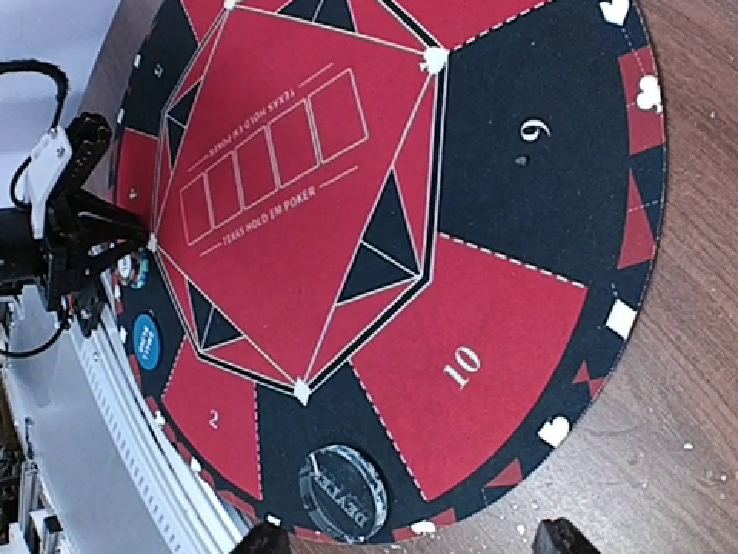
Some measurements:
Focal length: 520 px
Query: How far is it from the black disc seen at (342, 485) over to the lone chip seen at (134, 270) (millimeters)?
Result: 280 mm
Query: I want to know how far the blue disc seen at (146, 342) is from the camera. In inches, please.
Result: 16.9 in
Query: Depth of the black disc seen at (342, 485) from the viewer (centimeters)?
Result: 28.7 cm
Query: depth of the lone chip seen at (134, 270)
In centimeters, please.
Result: 44.2 cm
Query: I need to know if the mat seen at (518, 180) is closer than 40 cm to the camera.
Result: Yes
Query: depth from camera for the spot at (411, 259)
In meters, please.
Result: 0.259 m
